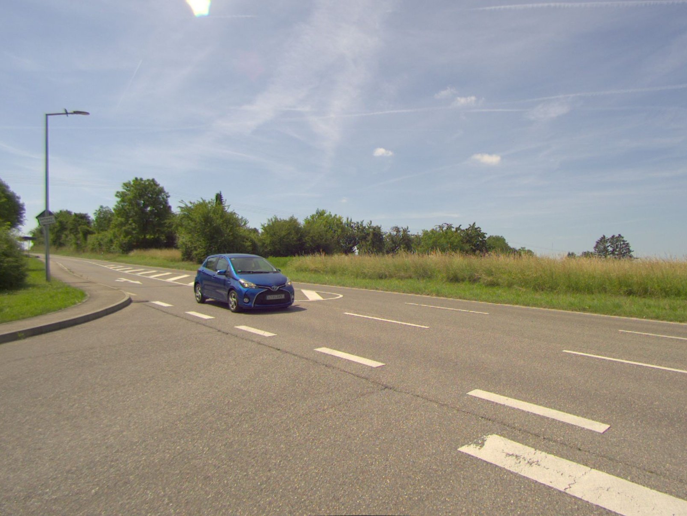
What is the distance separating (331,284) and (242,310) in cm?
910

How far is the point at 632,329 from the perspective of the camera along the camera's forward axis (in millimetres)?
8253

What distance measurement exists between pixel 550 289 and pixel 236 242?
30.1 meters

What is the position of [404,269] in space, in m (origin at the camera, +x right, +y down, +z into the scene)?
(3.02, 0.54, 20.59)

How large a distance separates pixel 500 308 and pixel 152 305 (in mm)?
9802

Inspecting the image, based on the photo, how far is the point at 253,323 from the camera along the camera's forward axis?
923 cm

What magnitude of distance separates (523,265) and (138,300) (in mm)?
14149

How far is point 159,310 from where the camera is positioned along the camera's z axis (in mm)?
11182

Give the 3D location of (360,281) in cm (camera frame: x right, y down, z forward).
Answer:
(84, 107, 2022)

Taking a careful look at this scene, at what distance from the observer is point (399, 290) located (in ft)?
58.4

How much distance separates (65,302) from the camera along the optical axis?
37.7 ft

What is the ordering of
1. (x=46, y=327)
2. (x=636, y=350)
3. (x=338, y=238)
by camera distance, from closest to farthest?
(x=636, y=350) → (x=46, y=327) → (x=338, y=238)

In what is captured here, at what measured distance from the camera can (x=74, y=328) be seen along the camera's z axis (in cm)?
852

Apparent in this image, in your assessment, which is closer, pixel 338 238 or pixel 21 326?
pixel 21 326

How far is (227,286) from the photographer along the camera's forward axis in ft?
38.7

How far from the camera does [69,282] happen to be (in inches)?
701

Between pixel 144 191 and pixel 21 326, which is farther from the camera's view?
pixel 144 191

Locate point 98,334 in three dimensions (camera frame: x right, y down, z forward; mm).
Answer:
(-4457, 1339, 7971)

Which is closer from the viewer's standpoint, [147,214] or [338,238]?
[338,238]

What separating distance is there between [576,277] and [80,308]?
14990 mm

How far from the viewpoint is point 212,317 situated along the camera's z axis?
10012mm

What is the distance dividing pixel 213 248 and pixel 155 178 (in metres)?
38.3

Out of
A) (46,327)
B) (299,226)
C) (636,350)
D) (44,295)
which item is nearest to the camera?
(636,350)
